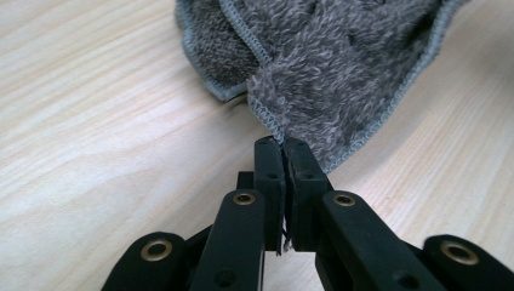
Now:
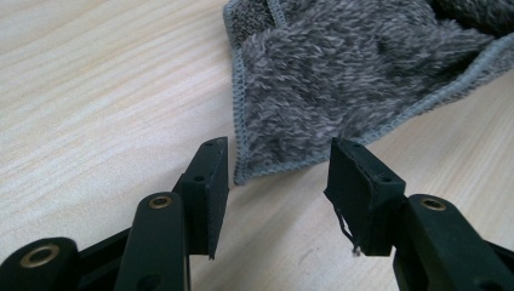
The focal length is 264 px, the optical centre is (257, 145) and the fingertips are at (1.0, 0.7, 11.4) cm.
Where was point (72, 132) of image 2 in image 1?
[20, 142]
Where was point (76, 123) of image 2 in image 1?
[25, 132]
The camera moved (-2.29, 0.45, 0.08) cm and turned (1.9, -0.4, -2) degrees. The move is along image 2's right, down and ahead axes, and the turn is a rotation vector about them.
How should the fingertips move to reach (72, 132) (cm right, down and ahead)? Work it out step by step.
Match in image 1: (20, 142)
Lens distortion: small
Without the rotation = (20, 142) rotated by (-1.9, 0.4, 2) degrees = (23, 143)
Disparity in x = 23 - 72 = -49 px
Pixels from centre = 23 - 257 = -234 px
Depth = (focal length * move right - pixels from centre * move ahead) / disparity = (264 * (-2.29) - (-234) * 0.08) / (-49) = (-604.56 - (-18.72)) / (-49) = -585.84 / (-49) = 12.0 cm
Right of the camera = (x - centre x) * depth / focal length = (72 - 257) * 12.0 / 264 = -8.4 cm
Down from the camera = (y - centre y) * depth / focal length = (132 - 145) * 12.0 / 264 = -0.6 cm
From the fingertips = (right, down, depth) - fingertips = (-8.4, -0.6, 12.0) - (1.0, 0.7, 11.4) = (-9.4, -1.3, 0.6) cm
Between the fingers? no
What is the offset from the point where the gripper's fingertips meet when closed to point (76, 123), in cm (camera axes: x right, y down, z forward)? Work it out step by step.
Match in image 1: (25, 132)
Lens distortion: small
Without the rotation = (25, 132) rotated by (-1.9, 0.4, 2) degrees = (29, 133)
Disparity in x = 29 - 76 = -47 px
Pixels from centre = 29 - 257 = -228 px
Depth = (focal length * move right - pixels from centre * move ahead) / disparity = (264 * (-2.29) - (-228) * 0.08) / (-47) = (-604.56 - (-18.24)) / (-47) = -586.32 / (-47) = 12.5 cm
Right of the camera = (x - centre x) * depth / focal length = (76 - 257) * 12.5 / 264 = -8.6 cm
Down from the camera = (y - centre y) * depth / focal length = (123 - 145) * 12.5 / 264 = -1.0 cm
From the fingertips = (right, down, depth) - fingertips = (-8.6, -1.0, 12.5) - (1.0, 0.7, 11.4) = (-9.6, -1.7, 1.1) cm
Between the fingers? no
